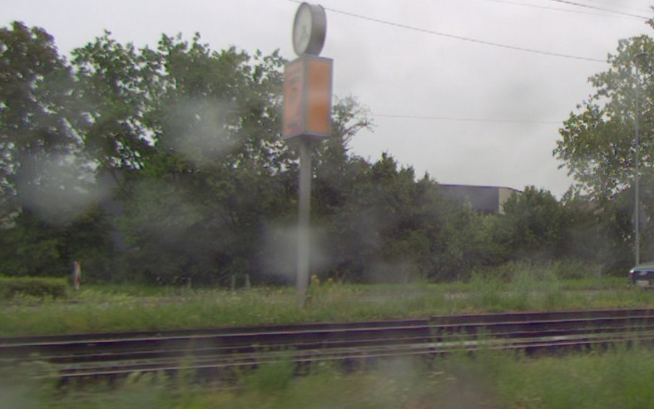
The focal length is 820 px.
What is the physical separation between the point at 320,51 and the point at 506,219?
35831 millimetres

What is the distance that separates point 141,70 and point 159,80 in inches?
120

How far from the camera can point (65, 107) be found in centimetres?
3854

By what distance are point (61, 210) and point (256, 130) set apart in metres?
9.30

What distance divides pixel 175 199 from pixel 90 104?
697 centimetres

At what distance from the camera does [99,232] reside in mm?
41773

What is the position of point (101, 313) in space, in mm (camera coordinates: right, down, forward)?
(-3262, 1565, 12841)

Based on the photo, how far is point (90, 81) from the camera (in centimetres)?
3888

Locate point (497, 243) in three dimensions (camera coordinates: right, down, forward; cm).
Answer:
(921, 198, 4332)

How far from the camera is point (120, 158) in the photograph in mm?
41417

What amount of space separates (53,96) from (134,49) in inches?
169

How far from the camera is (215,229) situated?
38451mm

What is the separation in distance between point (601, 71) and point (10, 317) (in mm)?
35302

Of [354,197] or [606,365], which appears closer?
[606,365]

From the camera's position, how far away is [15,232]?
39140mm

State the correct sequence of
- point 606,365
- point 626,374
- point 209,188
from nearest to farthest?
point 626,374 → point 606,365 → point 209,188

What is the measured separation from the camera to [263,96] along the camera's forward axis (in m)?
40.8

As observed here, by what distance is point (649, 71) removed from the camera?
129 ft

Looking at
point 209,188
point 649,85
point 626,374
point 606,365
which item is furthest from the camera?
point 649,85

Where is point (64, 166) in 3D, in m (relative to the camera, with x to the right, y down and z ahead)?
(-12.13, -1.66, 41.60)

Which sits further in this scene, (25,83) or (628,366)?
(25,83)

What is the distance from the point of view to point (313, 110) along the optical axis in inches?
569
